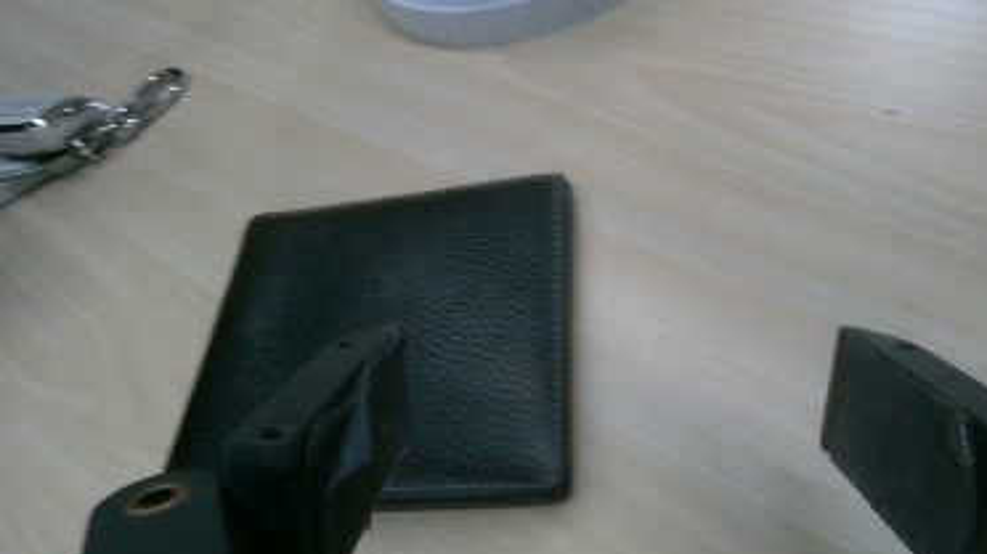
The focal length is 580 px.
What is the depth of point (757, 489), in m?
0.14
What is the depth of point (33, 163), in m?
0.26
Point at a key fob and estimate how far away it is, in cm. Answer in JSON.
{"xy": [43, 120], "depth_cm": 25.2}
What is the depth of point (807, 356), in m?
0.15
